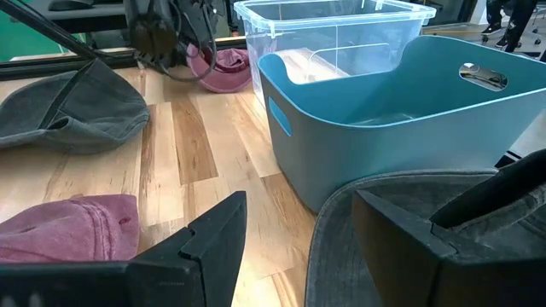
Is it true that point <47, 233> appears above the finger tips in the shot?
No
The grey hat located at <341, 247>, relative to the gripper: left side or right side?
Right
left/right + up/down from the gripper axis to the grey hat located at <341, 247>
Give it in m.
Right 0.04 meters, then down 0.09 meters
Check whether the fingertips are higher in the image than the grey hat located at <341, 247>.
Yes
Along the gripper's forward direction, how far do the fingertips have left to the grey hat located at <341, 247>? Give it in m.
0.08 meters
